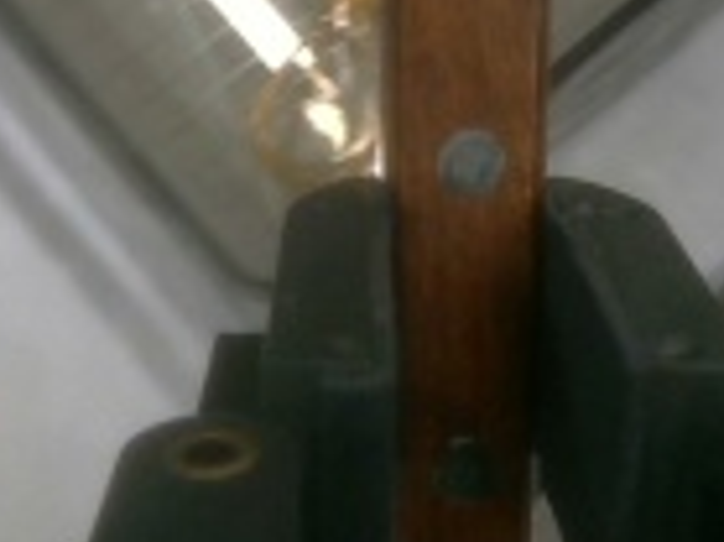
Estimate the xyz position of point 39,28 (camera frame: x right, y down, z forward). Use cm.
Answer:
(-7.4, -5.6, 25.7)

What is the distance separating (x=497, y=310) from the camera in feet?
0.296

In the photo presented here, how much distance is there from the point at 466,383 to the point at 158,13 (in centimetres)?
18.9

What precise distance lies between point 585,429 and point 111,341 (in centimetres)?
17.8

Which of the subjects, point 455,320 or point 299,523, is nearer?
point 299,523

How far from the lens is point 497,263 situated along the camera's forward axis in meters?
0.089

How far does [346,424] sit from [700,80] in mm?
210

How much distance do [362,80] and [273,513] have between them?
0.653ft

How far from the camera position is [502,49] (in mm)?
85

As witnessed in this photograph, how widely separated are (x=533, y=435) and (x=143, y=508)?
0.127 ft

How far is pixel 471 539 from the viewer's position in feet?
0.305

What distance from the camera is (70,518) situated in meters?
0.236

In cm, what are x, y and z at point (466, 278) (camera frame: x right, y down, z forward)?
(0.8, 0.1, 8.9)

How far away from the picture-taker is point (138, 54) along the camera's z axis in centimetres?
25.6

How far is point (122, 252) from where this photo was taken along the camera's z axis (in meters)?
0.248

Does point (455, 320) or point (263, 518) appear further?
point (455, 320)

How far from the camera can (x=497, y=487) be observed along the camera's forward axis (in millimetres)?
92

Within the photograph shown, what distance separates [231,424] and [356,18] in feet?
0.656

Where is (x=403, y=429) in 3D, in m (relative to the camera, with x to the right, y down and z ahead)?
(0.003, 0.013, 0.093)

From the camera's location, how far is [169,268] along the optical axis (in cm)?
24.7
